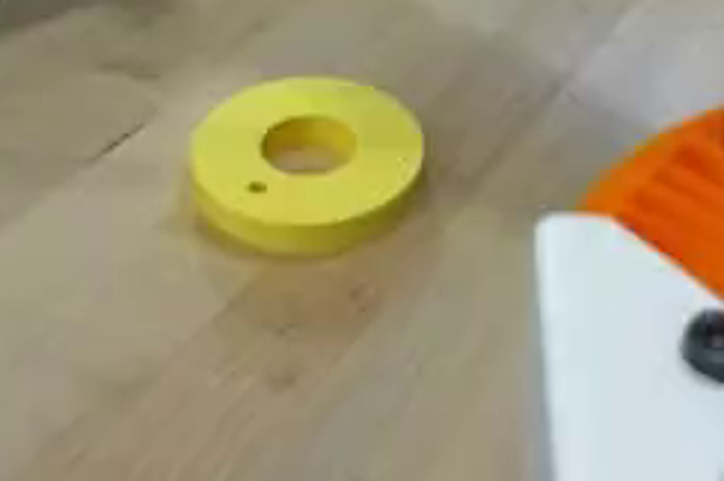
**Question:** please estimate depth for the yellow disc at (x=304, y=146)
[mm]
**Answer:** 432 millimetres.

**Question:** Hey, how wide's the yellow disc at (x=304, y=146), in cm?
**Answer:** 8.5 centimetres.

